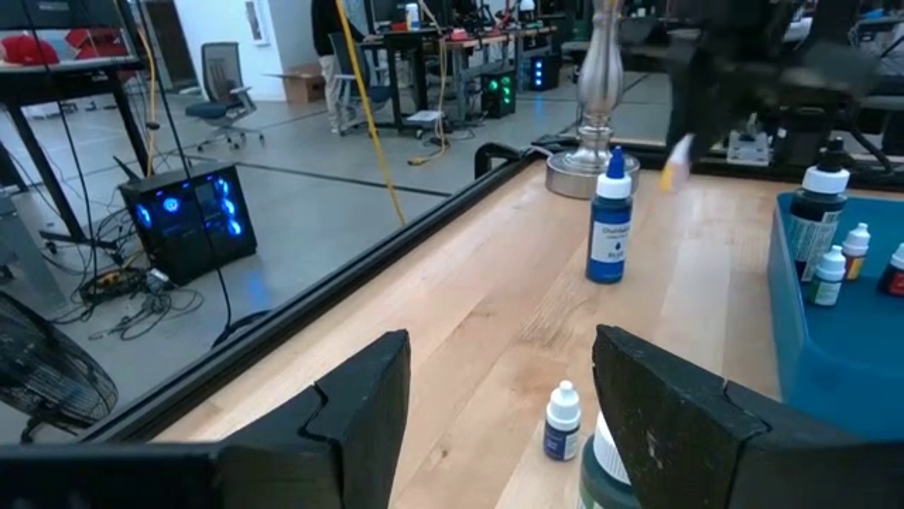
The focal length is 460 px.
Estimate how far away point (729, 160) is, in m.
0.625
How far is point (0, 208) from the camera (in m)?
1.667
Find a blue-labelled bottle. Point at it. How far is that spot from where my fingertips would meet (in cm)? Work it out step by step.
Where the fingertips would meet: pixel (498, 339), depth ≈ 11.0 cm
Blue-labelled bottle: pixel (610, 209), depth ≈ 38.2 cm
Ahead = object depth − fingertip depth = 38.2 − 11.0 = 27.2 cm
Right of the fingertips ≈ 12.0 cm
Down from the fingertips ≈ -6.0 cm
Total distance = √(ahead² + right² + down²) = √(27.2² + 12.0² + (-6.0)²) = 30.3 cm
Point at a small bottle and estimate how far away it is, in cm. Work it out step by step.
Pixel: (562, 409)
Opposite edges: (560, 460), (565, 381)
Size in pixels = √((565 − 560)² + (460 − 381)²) = 79 px
True size ≈ 4.4 cm
Distance = focal length × true size / size in pixels = 460 × 4.4 / 79 = 25.6 cm
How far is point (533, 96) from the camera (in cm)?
433.0
